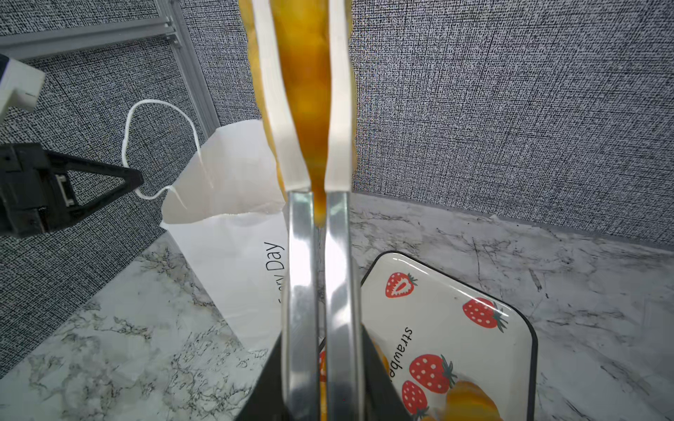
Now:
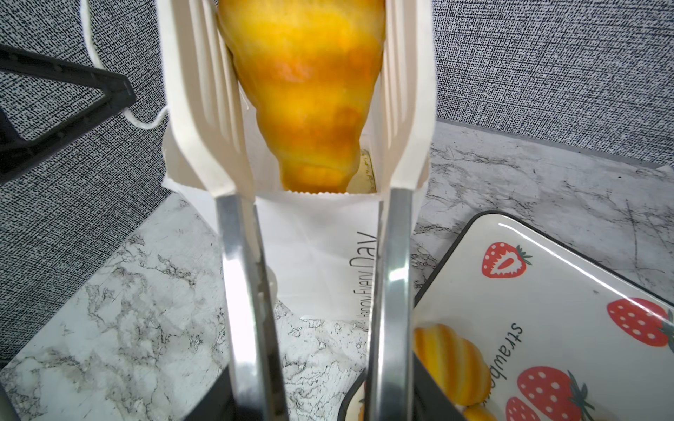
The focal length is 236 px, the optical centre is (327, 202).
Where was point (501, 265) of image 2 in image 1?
[398, 288]
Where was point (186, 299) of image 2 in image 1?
[140, 353]
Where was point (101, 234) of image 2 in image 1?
[52, 305]
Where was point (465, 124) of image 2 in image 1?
[375, 194]
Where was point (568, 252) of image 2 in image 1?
[437, 273]
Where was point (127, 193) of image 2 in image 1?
[88, 264]
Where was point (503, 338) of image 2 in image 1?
[399, 339]
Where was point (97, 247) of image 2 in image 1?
[44, 320]
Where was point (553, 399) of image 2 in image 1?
[432, 376]
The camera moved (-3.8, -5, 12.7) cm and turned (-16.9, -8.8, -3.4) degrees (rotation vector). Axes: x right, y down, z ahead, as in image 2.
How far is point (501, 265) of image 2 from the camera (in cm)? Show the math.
In image 1: (398, 288)
Lens distortion: small
Without the rotation = (398, 288) rotated by (16.9, 8.8, 3.4) degrees = (431, 222)
Shift in x = 431 - 501 = -70 px
Pixels from centre = 431 - 327 = 104 px
Depth = (focal length × move right - pixels from centre × move ahead) / shift = (236 × (-3.8) - 104 × 12.7) / (-70) = (-896.8 - 1320.8) / (-70) = -2217.6 / (-70) = 31.7 cm
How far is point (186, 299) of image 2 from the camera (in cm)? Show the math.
In image 1: (140, 353)
Lens distortion: small, but non-square pixels can throw off triangulation
Depth ≈ 36.0 cm
